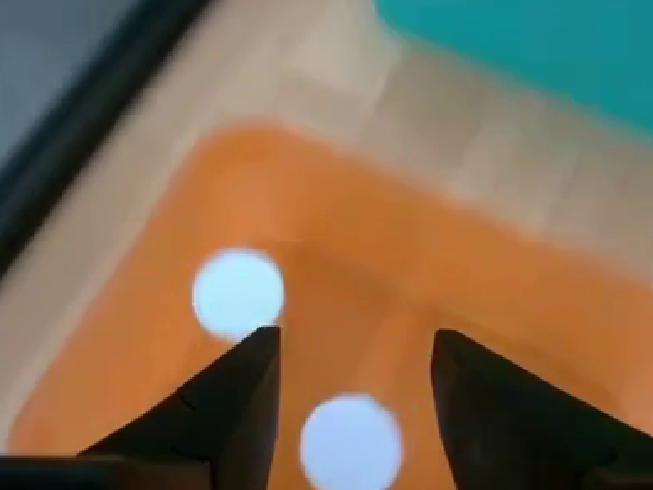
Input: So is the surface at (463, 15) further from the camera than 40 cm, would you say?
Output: No
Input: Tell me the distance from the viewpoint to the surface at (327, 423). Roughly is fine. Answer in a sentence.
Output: Along the camera's viewing axis, the surface at (327, 423) is 14 cm out.
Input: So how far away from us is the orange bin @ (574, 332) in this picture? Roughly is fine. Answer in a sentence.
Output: The depth of the orange bin @ (574, 332) is 22 cm.
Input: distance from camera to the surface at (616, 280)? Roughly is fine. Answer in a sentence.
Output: The image puts the surface at (616, 280) at a depth of 23 cm.
